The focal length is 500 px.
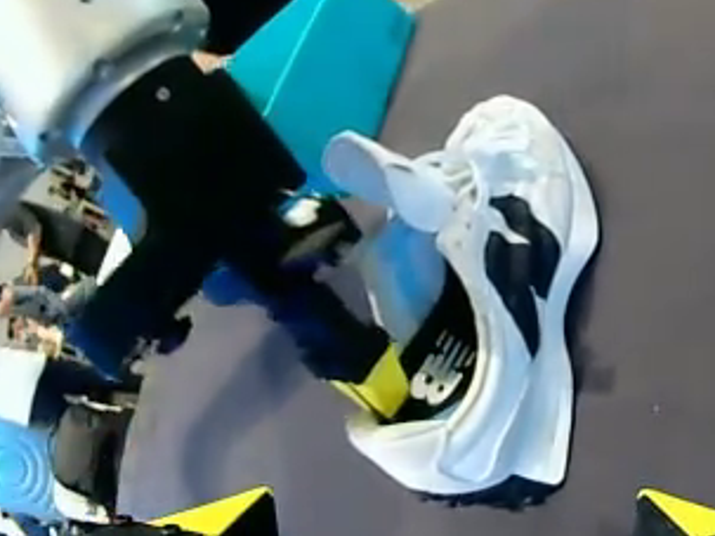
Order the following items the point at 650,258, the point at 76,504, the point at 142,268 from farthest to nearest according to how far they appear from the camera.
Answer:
the point at 76,504 > the point at 650,258 > the point at 142,268

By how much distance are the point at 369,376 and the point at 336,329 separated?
28 mm

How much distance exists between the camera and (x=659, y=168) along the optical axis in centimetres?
28.3

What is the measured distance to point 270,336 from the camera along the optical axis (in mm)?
566

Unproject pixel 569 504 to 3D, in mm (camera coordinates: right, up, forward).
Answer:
(117, -135, 240)

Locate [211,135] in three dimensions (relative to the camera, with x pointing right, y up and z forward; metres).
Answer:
(-0.057, 0.050, 0.179)

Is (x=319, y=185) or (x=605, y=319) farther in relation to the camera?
(x=319, y=185)

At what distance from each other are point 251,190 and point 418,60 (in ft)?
1.57

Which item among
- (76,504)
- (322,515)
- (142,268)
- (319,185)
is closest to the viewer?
(142,268)

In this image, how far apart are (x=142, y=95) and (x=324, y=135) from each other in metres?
0.36

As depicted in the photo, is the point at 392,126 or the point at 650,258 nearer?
the point at 650,258

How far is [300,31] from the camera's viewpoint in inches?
27.73

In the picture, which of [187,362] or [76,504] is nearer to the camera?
[187,362]

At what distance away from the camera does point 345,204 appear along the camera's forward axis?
0.56 m

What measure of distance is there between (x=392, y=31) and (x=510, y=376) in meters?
0.53

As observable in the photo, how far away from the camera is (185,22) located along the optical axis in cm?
16.9

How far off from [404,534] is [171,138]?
29.6 centimetres

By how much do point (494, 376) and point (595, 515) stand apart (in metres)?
0.10

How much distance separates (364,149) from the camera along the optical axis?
0.24 meters

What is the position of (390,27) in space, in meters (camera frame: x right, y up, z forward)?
(0.031, 0.323, 0.610)

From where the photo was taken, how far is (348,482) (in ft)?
1.25

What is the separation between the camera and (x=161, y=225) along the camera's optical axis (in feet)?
0.54

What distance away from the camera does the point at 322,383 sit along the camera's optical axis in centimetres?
45.8
